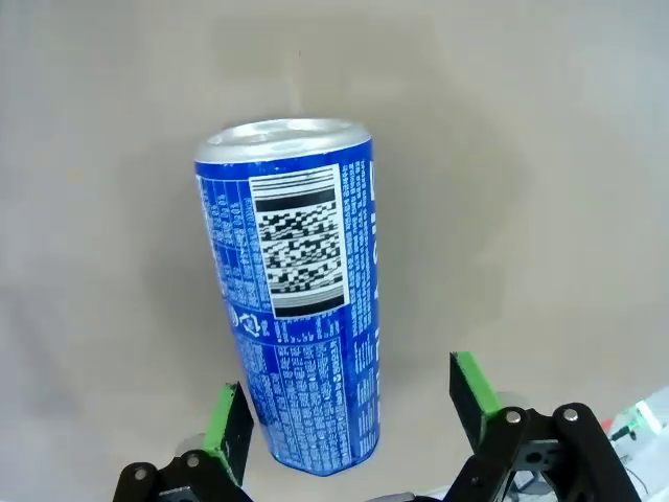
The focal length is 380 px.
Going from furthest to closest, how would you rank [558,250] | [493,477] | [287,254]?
[558,250], [287,254], [493,477]

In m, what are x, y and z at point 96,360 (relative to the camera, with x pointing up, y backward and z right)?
(-0.049, -0.174, -0.134)

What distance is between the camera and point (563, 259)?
178 millimetres

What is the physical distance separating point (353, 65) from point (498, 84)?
6.1 cm

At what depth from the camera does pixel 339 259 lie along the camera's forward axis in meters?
0.106

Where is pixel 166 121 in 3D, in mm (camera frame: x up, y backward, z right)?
(57, -127, -67)

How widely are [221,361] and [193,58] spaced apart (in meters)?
0.140

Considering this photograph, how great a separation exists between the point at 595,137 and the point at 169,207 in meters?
0.199

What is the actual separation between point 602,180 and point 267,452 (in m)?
0.253

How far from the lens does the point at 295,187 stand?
94mm

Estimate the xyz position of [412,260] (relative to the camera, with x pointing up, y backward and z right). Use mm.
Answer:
(4, -167, 32)

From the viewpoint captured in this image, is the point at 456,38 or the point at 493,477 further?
the point at 456,38

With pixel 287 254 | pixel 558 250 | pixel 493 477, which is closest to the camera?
pixel 493 477

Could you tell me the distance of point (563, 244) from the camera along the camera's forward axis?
6.84 inches

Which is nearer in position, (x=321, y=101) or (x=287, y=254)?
(x=287, y=254)

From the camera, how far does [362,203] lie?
10.5 centimetres

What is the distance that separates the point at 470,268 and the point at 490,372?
0.254ft

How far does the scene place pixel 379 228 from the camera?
0.519 ft

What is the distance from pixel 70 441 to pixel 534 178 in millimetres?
336

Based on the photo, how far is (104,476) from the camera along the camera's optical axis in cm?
22.6

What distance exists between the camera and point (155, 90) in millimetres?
121

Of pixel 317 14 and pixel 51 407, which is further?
pixel 51 407

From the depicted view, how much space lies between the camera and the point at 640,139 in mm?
150
